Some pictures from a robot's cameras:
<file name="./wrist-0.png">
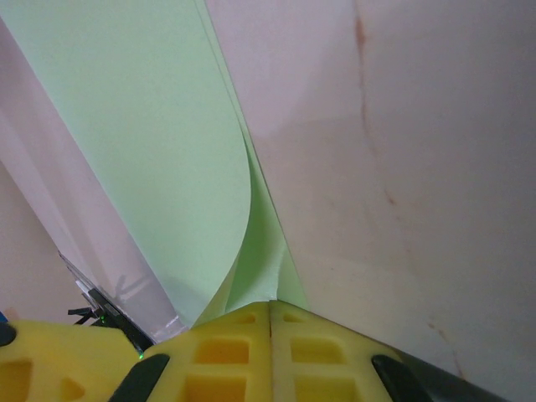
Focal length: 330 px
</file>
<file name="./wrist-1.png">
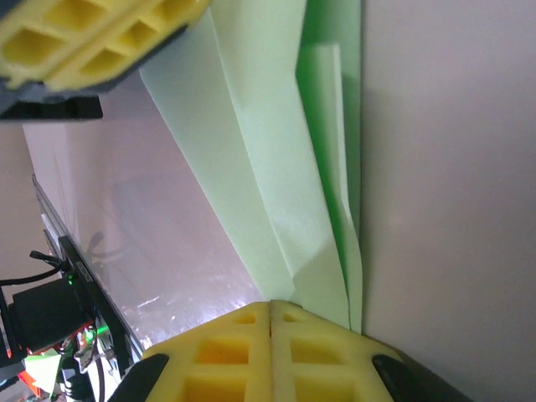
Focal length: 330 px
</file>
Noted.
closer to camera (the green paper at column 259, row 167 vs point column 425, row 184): point column 425, row 184
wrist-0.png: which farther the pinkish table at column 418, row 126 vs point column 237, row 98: point column 237, row 98
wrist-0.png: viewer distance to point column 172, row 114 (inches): 3.3
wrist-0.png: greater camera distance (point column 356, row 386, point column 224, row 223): point column 224, row 223
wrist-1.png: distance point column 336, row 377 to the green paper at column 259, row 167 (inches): 1.9
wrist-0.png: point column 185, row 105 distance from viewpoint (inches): 3.0
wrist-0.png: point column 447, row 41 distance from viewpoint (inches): 1.4
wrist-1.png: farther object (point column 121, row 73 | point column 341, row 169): point column 121, row 73
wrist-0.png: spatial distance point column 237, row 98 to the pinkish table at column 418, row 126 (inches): 1.3
